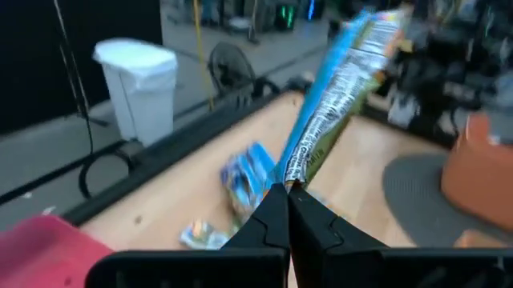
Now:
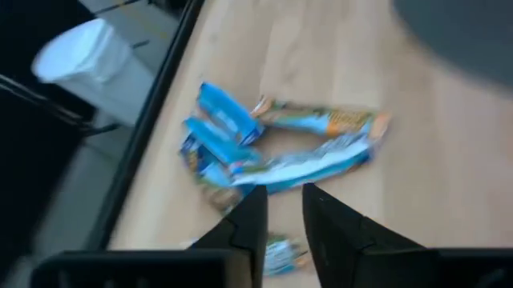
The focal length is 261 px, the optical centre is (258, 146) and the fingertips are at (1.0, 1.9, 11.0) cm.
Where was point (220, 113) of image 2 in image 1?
[259, 165]
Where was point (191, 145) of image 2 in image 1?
[234, 170]
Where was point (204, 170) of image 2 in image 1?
[236, 189]
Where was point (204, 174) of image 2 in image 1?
[235, 191]
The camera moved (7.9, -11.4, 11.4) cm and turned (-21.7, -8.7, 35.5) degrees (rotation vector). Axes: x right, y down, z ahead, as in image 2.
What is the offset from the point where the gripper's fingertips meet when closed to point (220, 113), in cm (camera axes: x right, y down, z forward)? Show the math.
Same point in image 1: (259, 165)
Lens distortion: small
Without the rotation = (259, 165) rotated by (21.7, 8.7, -35.5) degrees = (278, 52)
Disparity in y = 52 - 113 = -61 px
Pixels from centre = 52 - 146 = -94 px
Depth = (focal length × move down - pixels from centre × move ahead) / disparity = (261 × (-11.4) - (-94) × 11.4) / (-61) = (-2975.4 - (-1071.6)) / (-61) = -1903.8 / (-61) = 31.2 cm
Right of the camera ≈ -4.5 cm
Down from the camera ≈ -4.1 cm
From the fingertips = (right, down, depth) - fingertips = (-4.5, -4.1, 31.2) - (1.0, 1.9, 11.0) = (-5.5, -6.0, 20.2) cm
Would the fingertips close on that exact spot? no
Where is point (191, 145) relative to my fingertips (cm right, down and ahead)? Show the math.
Same point in image 1: (234, 170)
Lens distortion: small
Without the rotation = (234, 170) rotated by (21.7, 8.7, -35.5) degrees = (260, 73)
Disparity in y = 73 - 145 = -72 px
Pixels from centre = 73 - 146 = -73 px
Depth = (focal length × move down - pixels from centre × move ahead) / disparity = (261 × (-11.4) - (-73) × 11.4) / (-72) = (-2975.4 - (-832.2)) / (-72) = -2143.2 / (-72) = 29.8 cm
Right of the camera = (x - centre x) × depth / focal length = (191 - 258) × 29.8 / 261 = -7.6 cm
Down from the camera = (y - centre y) × depth / focal length = (145 - 146) × 29.8 / 261 = -0.1 cm
From the fingertips = (right, down, depth) - fingertips = (-7.6, -0.1, 29.8) - (1.0, 1.9, 11.0) = (-8.6, -2.0, 18.8) cm
Would the fingertips close on that exact spot? no
